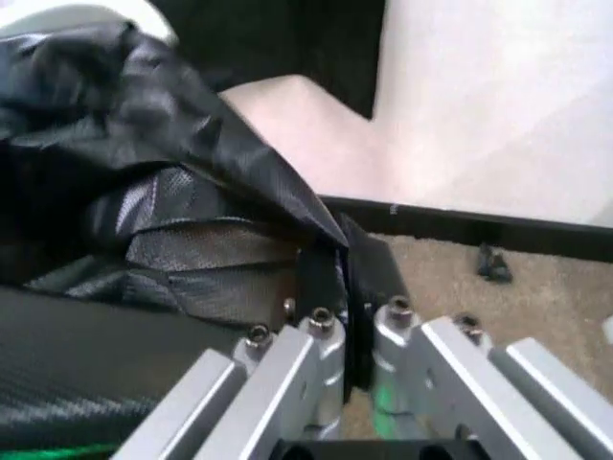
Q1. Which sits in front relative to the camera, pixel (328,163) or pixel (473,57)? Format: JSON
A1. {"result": "pixel (473,57)"}

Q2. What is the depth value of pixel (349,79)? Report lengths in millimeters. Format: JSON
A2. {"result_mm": 352}

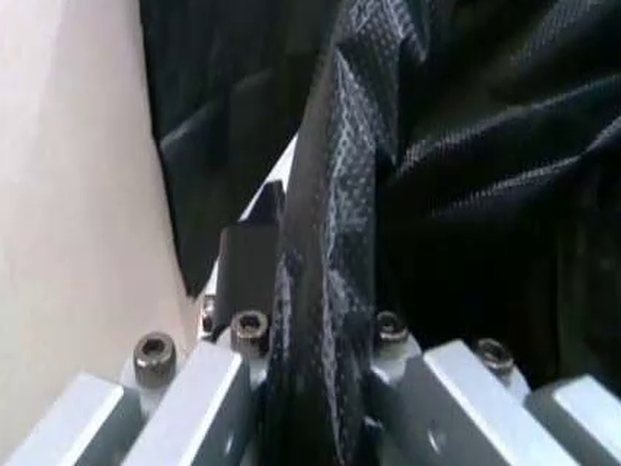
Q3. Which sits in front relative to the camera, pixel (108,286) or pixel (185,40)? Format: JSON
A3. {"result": "pixel (185,40)"}

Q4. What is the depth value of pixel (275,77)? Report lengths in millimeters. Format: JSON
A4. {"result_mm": 428}

